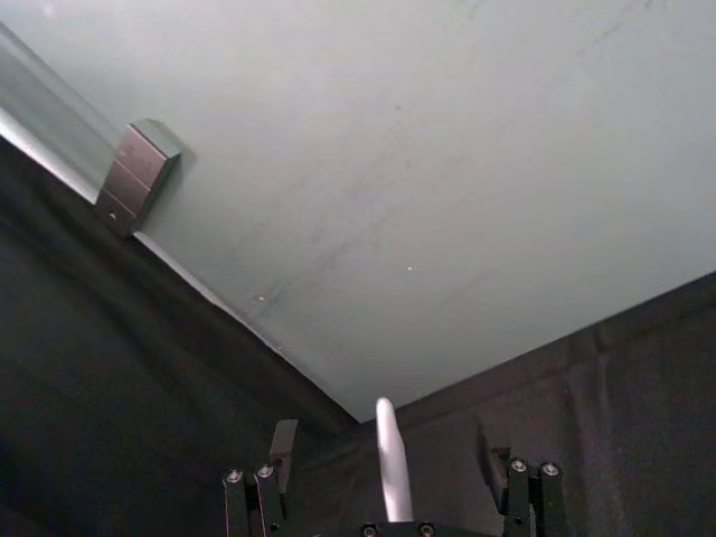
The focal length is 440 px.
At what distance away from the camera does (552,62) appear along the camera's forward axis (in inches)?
21.49

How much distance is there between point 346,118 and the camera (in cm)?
67.1

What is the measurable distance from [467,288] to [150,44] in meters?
0.662

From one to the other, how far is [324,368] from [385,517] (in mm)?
614

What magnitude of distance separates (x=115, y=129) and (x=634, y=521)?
93.5 centimetres

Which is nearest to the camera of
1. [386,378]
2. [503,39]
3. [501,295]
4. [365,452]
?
[365,452]

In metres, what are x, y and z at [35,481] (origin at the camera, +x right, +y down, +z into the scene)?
(-0.573, 0.378, 0.776)

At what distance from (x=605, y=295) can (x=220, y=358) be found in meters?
0.768

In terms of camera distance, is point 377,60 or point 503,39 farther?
point 377,60

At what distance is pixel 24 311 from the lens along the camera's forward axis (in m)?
0.837

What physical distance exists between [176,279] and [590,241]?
80.6cm

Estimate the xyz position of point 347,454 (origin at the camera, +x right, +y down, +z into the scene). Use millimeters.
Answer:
(-13, 227, 537)

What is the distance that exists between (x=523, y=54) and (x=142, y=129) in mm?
627

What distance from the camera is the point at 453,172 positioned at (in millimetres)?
664

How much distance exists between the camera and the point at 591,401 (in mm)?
322

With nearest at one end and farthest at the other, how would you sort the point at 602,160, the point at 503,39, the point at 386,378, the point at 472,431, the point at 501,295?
the point at 472,431, the point at 503,39, the point at 602,160, the point at 501,295, the point at 386,378

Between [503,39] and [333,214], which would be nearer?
[503,39]

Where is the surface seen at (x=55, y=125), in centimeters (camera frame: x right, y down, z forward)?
(-60.0, -28.4, 86.6)

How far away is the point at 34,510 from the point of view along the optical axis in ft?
2.495

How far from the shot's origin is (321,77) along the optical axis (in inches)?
25.52

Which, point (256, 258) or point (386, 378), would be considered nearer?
point (256, 258)

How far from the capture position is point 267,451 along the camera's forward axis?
989 millimetres

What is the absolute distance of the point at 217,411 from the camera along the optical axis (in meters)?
0.964
